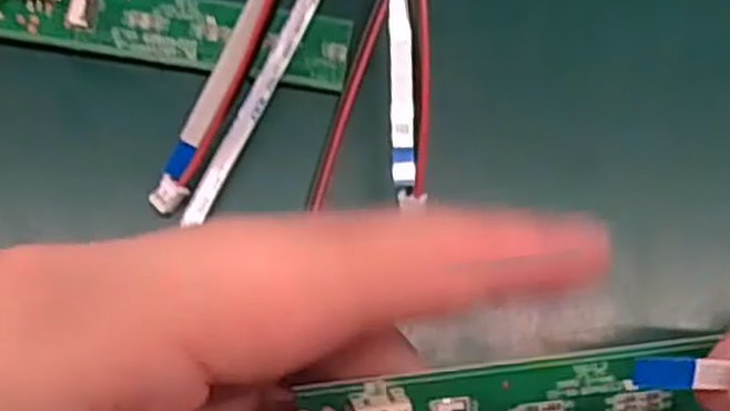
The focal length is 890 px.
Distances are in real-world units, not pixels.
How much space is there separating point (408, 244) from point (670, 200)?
0.116 metres

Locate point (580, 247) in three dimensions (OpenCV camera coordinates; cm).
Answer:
(3.0, 0.6, 12.5)

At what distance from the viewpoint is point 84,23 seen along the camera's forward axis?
197mm

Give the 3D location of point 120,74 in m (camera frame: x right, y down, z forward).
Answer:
(-0.055, -0.029, 0.198)

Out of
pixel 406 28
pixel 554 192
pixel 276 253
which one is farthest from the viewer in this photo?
pixel 554 192

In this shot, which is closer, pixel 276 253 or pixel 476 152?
pixel 276 253

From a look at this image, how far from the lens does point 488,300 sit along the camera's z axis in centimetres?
11.9

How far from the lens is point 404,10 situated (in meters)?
0.185

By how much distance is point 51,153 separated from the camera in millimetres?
196

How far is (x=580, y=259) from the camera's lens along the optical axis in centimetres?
12.5

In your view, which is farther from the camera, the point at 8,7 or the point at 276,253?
the point at 8,7

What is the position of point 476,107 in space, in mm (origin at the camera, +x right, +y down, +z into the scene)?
(26, -23, 217)

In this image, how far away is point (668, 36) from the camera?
22.1 cm

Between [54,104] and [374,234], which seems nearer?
[374,234]

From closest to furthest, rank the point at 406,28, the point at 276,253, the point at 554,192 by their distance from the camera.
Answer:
the point at 276,253, the point at 406,28, the point at 554,192

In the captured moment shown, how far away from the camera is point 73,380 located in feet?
0.296

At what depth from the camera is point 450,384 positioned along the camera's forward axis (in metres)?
0.136

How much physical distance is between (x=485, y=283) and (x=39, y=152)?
0.394ft

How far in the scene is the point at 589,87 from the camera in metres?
0.218

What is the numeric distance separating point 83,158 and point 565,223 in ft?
0.378

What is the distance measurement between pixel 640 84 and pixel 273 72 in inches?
3.46

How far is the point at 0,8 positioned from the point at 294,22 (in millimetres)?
66
